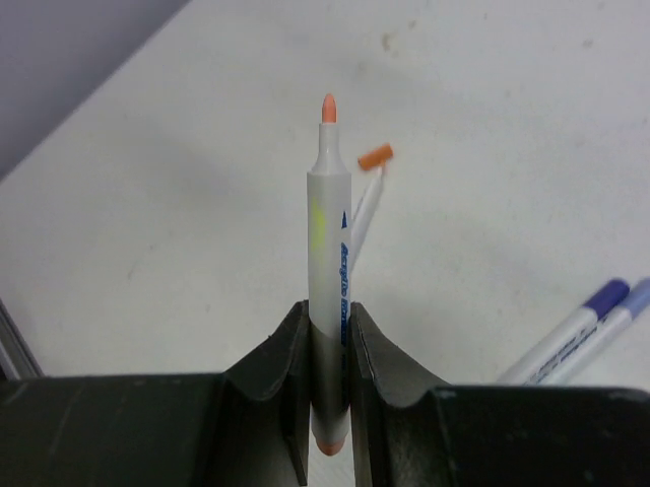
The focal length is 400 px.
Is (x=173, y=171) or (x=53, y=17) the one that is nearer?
(x=173, y=171)

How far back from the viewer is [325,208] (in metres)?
0.116

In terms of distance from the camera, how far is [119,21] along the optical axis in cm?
52.1

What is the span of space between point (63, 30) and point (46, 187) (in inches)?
7.75

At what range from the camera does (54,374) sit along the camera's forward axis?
35.7cm

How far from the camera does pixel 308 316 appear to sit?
126mm

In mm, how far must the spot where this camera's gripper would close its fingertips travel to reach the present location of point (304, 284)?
180

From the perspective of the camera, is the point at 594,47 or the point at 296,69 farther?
the point at 296,69

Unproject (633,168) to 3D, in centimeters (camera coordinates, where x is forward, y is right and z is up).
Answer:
(29.5, 22.5, 6.1)

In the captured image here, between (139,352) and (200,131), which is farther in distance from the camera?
(200,131)

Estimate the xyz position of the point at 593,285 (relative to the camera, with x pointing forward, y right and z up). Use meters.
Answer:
(0.271, 0.179, -0.025)

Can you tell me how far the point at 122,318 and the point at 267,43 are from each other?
337mm

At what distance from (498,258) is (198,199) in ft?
0.914

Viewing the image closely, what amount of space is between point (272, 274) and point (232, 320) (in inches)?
1.99

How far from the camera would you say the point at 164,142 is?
437 mm

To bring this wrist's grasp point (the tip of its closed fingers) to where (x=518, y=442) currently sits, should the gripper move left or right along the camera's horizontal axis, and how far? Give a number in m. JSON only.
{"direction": "right", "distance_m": 0.016}

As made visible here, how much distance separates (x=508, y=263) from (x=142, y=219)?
0.342m

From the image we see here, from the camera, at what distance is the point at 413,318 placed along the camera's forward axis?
294 millimetres

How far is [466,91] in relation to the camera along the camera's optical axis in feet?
1.182

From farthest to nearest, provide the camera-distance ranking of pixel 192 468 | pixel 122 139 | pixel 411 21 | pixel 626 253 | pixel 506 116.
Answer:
1. pixel 122 139
2. pixel 411 21
3. pixel 506 116
4. pixel 626 253
5. pixel 192 468

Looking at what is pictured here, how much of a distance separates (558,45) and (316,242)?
36.3 cm

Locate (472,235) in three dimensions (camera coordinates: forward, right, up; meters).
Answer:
(0.307, 0.107, 0.011)

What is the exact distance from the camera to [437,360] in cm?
27.9

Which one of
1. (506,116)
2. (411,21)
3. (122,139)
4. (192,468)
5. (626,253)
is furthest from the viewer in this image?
(122,139)

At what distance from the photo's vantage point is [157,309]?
1.164ft

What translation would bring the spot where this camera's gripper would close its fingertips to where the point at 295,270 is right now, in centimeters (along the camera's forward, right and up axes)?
(18.5, -3.0, 0.1)

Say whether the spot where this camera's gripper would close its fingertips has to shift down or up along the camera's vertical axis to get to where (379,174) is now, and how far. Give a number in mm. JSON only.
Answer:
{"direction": "up", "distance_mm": 84}
